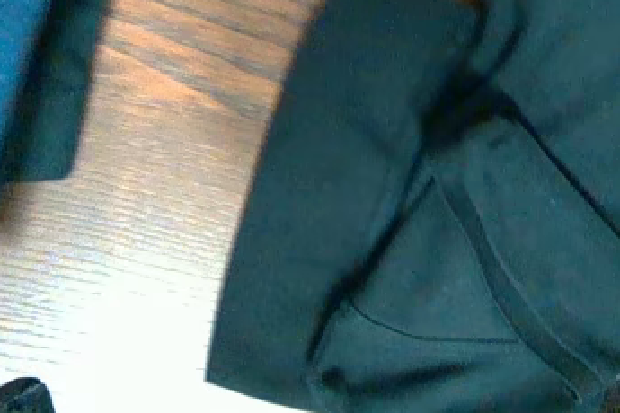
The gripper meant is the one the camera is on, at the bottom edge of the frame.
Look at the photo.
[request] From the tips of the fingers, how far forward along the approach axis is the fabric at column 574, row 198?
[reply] 19.1cm
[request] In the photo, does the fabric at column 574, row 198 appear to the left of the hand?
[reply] no
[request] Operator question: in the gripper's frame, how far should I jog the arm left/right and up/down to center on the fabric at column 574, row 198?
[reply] 12.1cm to the right, 5.5cm down
